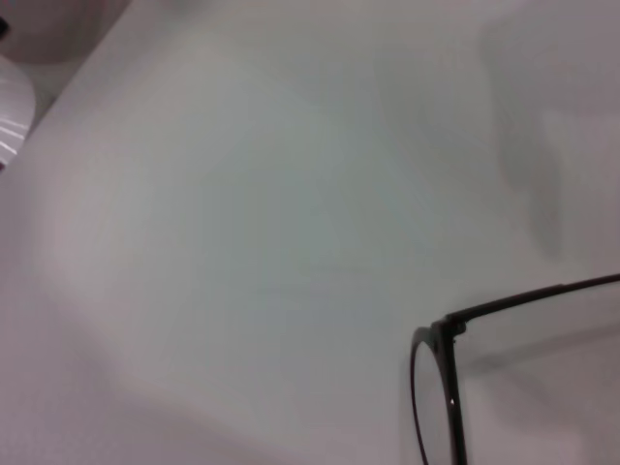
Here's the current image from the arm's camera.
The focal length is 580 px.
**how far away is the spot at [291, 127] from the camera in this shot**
236 millimetres

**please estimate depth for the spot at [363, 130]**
238 millimetres

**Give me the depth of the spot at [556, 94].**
242 millimetres

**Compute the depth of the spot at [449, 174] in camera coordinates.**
240 millimetres

